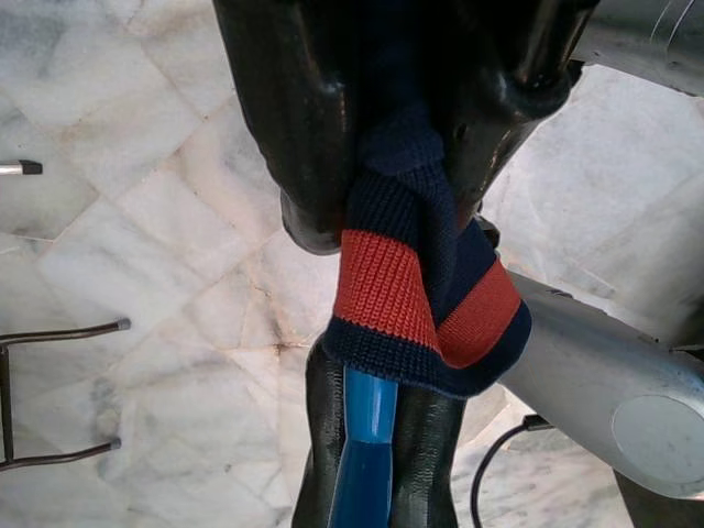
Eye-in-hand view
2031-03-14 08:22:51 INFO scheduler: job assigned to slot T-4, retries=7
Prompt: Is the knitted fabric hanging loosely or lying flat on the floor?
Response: It is hanging loosely from the gripper, with a fold in it.

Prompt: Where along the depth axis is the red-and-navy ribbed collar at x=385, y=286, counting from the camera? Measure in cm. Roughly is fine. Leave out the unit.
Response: 6

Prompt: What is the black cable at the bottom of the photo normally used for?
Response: Carrying power or data

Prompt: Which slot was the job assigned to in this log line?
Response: The job was assigned to slot T-4.

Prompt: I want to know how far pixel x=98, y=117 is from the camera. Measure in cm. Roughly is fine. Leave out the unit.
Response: 83

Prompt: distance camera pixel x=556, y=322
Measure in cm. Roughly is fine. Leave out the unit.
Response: 30

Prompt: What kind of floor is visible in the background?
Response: Pale marble-look tiles

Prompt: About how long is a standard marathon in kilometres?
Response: A standard marathon is about 42.2 kilometres long.

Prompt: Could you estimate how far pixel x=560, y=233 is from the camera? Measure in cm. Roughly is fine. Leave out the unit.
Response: 89

